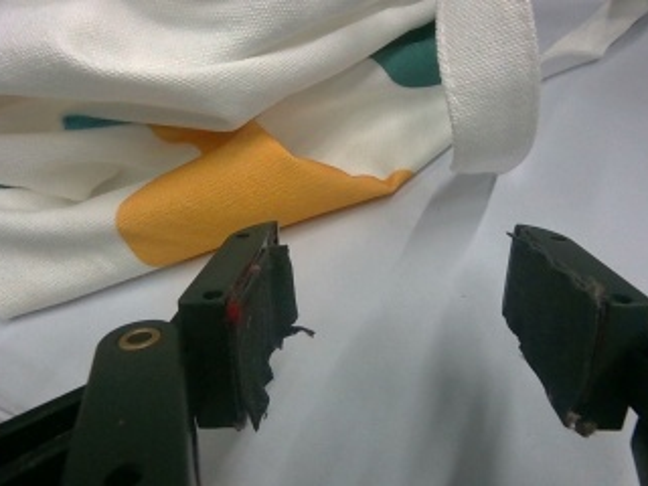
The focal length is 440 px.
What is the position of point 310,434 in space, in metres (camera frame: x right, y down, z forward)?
(-0.003, 0.049, 0.113)

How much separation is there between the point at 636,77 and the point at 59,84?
0.735 feet

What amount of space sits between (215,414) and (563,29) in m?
0.241

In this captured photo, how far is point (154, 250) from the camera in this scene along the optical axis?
5.65 inches

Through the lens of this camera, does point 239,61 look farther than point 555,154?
No

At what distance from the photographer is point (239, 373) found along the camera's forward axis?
0.235ft

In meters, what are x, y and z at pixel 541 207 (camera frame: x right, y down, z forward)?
(0.076, -0.012, 0.149)

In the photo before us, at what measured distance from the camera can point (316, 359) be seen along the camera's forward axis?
0.126 meters

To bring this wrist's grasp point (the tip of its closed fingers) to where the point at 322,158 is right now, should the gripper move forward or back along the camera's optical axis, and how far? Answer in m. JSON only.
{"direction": "forward", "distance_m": 0.042}

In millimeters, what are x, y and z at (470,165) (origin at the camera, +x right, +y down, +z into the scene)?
(39, -21, 115)

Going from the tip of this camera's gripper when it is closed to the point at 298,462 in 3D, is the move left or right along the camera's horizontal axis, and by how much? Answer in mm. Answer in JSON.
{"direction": "left", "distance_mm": 24}

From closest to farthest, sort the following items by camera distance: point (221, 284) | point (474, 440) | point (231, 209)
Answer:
point (221, 284) → point (474, 440) → point (231, 209)

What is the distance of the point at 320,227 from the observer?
0.158 m

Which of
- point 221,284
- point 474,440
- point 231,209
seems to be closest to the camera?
point 221,284

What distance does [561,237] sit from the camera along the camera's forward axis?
88 millimetres

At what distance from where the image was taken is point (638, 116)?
0.565 ft

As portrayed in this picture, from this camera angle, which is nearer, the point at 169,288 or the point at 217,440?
the point at 217,440

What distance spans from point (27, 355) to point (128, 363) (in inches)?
4.06

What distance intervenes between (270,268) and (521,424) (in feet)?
0.243

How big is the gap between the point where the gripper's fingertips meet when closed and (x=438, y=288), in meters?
0.029

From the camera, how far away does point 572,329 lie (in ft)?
0.236

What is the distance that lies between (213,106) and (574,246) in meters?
0.095

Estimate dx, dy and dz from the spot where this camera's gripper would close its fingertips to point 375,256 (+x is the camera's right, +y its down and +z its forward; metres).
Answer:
(0.000, -0.003, 0.033)

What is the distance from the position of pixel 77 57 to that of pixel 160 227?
1.98 inches

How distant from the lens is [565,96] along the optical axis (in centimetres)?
18.8

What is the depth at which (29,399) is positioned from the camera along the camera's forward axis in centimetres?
13.2

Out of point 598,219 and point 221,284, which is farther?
point 598,219
